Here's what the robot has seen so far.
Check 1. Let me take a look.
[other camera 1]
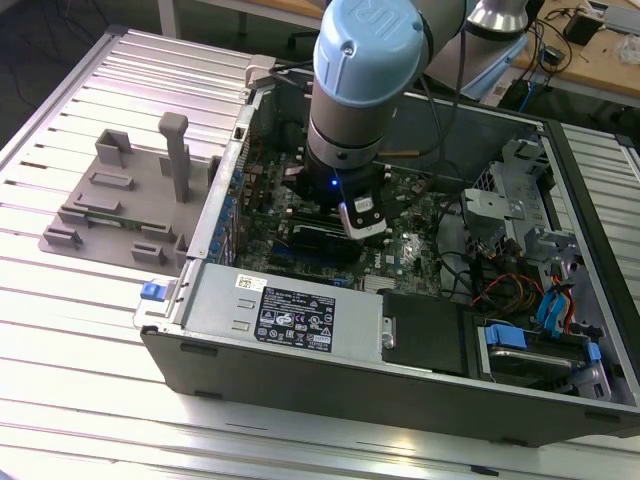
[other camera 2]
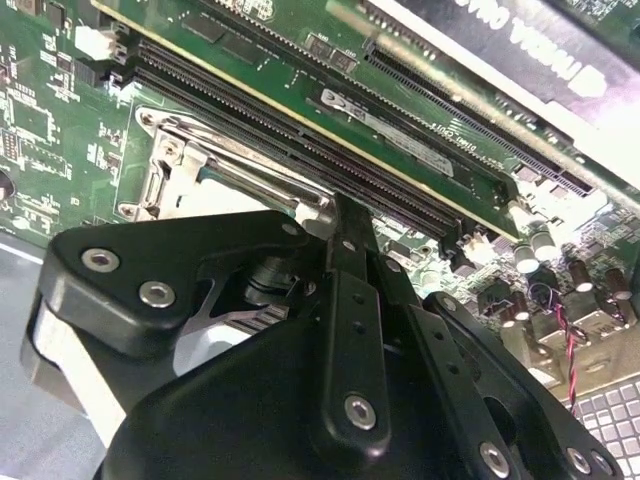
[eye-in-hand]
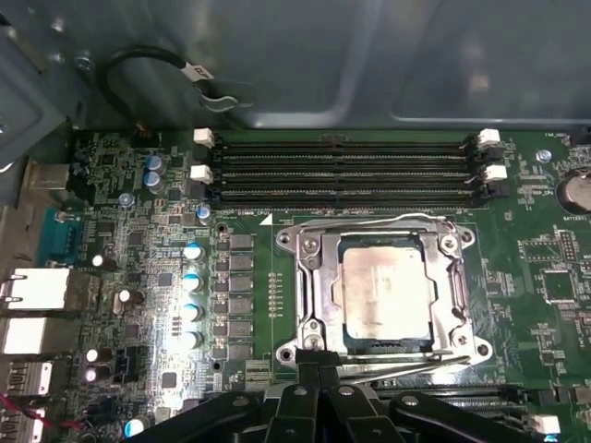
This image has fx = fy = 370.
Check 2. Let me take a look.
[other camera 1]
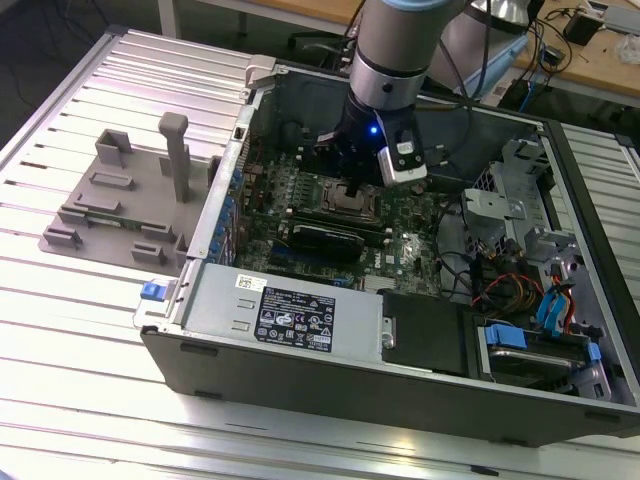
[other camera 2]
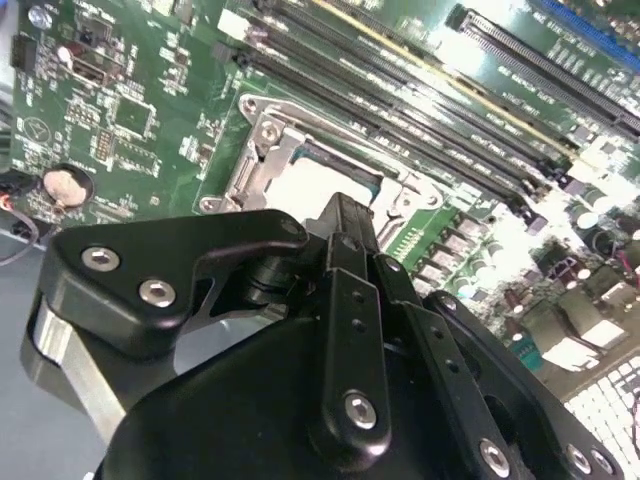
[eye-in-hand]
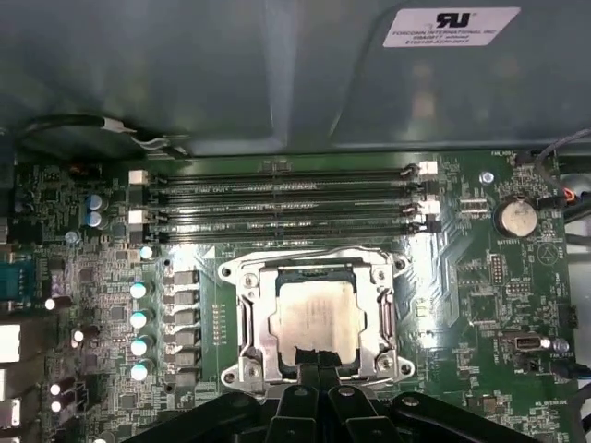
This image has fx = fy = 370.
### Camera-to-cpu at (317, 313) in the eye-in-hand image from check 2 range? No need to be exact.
approx. 7 inches

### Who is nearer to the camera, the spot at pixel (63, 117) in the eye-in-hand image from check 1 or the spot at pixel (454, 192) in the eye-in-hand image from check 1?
the spot at pixel (63, 117) in the eye-in-hand image from check 1

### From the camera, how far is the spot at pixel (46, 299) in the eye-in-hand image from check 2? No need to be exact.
approx. 8 inches

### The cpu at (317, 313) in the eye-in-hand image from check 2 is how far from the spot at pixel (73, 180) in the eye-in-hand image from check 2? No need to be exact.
approx. 6 inches

